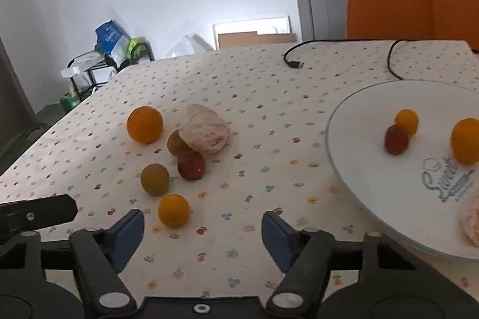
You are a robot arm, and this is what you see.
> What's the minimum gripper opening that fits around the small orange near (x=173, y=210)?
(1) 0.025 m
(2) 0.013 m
1
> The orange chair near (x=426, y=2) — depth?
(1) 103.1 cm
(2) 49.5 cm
2
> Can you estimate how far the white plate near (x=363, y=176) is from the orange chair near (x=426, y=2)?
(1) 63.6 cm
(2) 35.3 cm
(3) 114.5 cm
1
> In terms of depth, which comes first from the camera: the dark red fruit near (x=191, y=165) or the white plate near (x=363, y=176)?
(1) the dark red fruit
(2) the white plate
2
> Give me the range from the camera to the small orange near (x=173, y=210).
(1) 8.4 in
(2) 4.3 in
1
